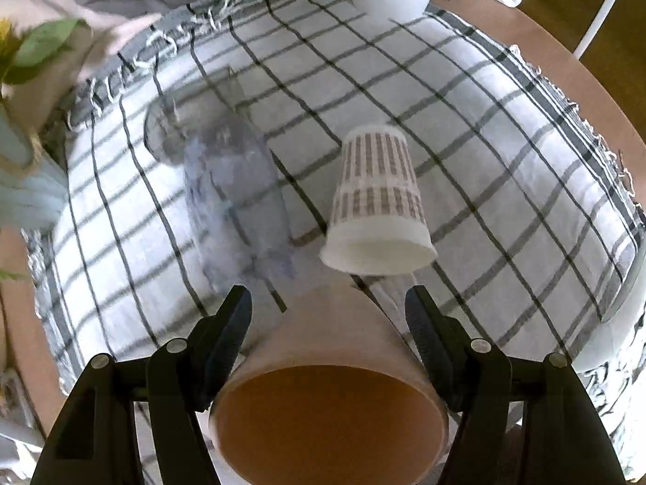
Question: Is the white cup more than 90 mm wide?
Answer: Nope.

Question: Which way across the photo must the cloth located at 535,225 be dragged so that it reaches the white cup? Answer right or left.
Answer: left

